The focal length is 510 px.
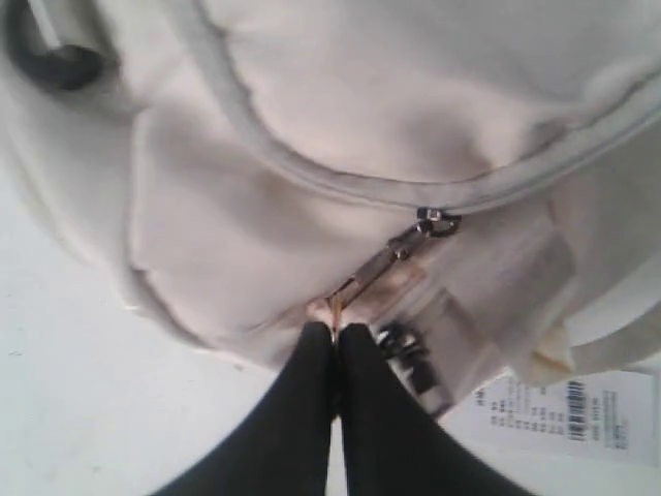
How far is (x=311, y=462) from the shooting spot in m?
0.068

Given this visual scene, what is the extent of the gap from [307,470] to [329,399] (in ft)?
0.094

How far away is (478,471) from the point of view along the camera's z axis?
6.4 cm

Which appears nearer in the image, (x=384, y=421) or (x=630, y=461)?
(x=384, y=421)

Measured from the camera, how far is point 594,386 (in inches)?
10.76

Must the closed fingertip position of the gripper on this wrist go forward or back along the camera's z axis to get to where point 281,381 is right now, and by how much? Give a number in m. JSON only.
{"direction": "back", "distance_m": 0.030}

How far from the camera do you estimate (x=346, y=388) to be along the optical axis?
0.093 m

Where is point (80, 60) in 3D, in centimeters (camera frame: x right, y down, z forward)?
(-7.0, -4.7, 14.5)

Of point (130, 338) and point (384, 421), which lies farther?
point (130, 338)

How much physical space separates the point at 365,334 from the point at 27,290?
304 millimetres

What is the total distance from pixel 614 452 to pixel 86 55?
0.299 metres

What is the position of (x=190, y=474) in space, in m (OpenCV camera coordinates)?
(-0.017, 0.031, 0.063)

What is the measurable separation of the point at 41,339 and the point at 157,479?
0.115 meters

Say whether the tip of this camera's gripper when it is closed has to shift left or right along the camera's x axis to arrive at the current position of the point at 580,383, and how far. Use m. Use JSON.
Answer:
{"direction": "right", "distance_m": 0.132}

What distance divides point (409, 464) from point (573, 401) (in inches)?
9.74

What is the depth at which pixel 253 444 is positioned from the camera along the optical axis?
71 millimetres

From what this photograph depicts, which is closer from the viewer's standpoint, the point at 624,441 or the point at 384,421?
the point at 384,421

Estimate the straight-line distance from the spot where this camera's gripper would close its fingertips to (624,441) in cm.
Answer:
22.7

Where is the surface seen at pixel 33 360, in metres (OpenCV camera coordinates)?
(-0.186, 0.085, 0.325)

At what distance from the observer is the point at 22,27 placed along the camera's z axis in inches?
5.70

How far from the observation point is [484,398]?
27.7 cm

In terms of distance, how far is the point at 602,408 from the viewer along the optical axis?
10.69 inches

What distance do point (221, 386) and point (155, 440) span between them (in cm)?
5.2

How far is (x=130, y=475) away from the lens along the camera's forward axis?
0.311 meters

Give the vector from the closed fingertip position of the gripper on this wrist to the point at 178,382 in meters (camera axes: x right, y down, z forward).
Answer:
(-0.095, 0.065, 0.196)
